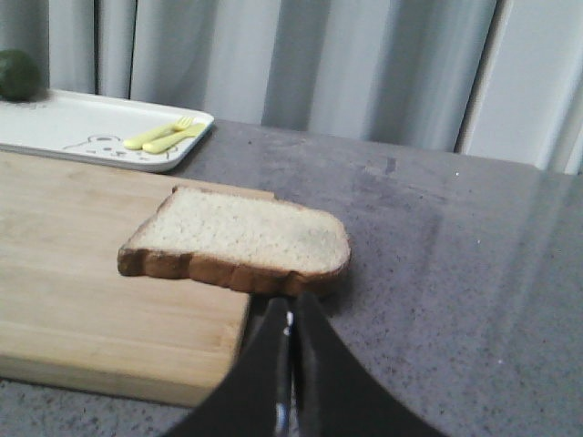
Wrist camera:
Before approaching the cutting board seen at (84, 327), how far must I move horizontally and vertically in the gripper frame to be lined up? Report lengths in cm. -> 10.4 centimeters left, then 6.2 centimeters down
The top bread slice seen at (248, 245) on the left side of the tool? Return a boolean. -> true
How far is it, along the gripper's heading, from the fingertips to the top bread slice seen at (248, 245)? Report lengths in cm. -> 16.4 centimeters
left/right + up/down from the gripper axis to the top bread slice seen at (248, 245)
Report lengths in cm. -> 3.0 centimeters left, then 5.3 centimeters down
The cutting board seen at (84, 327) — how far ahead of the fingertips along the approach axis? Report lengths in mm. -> 89 millimeters
